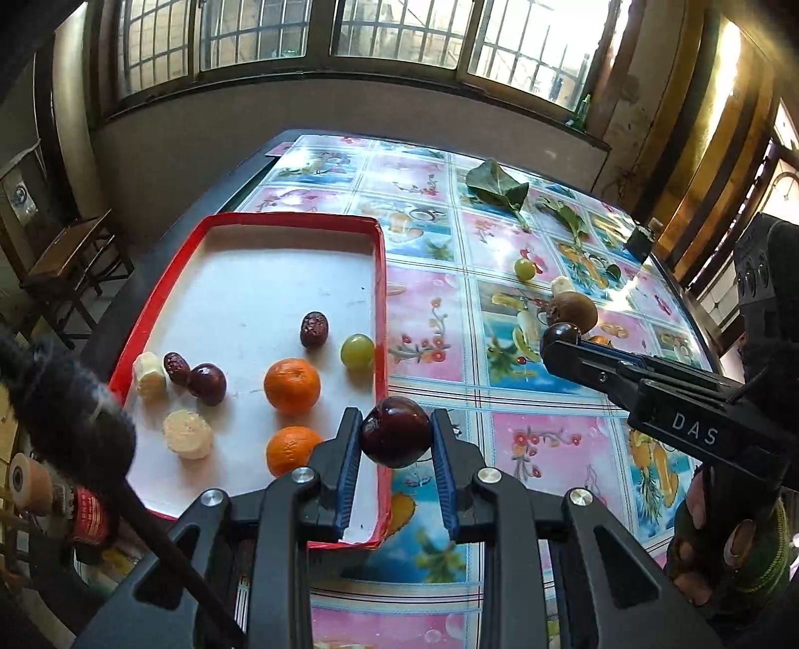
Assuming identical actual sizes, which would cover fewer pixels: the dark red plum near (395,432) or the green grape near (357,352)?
the green grape
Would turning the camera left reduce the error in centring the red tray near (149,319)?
yes
